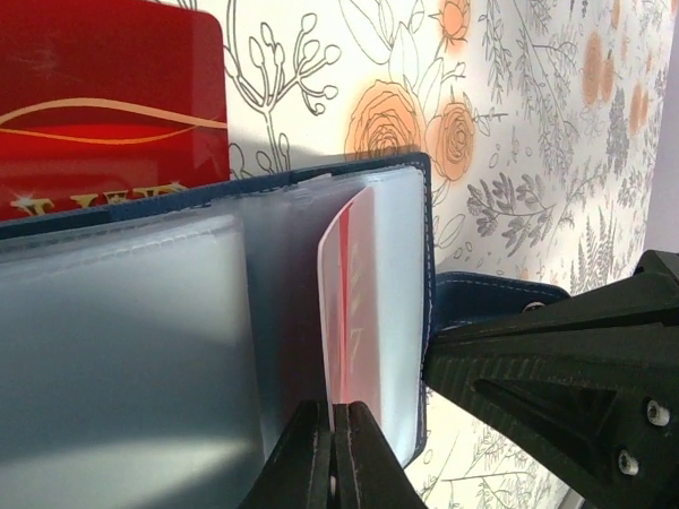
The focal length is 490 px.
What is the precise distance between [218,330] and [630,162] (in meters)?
0.425

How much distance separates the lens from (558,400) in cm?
16.7

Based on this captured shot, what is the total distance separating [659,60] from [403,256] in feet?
1.467

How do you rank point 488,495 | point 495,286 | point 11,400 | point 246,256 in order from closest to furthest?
point 11,400 < point 246,256 < point 495,286 < point 488,495

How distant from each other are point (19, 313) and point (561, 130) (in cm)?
25.8

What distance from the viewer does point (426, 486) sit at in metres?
0.188

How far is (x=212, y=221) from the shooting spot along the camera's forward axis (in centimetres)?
8.8

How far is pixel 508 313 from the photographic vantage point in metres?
0.175

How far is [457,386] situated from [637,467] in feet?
0.179

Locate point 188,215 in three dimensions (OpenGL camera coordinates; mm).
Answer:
(-27, 7, -85)

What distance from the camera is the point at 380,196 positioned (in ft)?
0.415

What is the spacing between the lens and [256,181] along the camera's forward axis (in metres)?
0.099

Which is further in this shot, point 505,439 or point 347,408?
point 505,439

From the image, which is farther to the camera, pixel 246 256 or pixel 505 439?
pixel 505 439

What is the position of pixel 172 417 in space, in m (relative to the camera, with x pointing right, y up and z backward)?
(-0.031, -0.030, -0.088)

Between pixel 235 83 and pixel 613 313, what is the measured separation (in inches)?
5.07

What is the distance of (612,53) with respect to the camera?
317 millimetres

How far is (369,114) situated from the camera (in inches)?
4.99

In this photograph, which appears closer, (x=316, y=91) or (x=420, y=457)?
(x=316, y=91)

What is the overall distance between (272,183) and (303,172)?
10 mm

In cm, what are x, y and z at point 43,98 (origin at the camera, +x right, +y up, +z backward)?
(-4.2, 2.2, -6.7)

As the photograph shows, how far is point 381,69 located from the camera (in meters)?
0.129

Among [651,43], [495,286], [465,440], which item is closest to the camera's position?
[495,286]
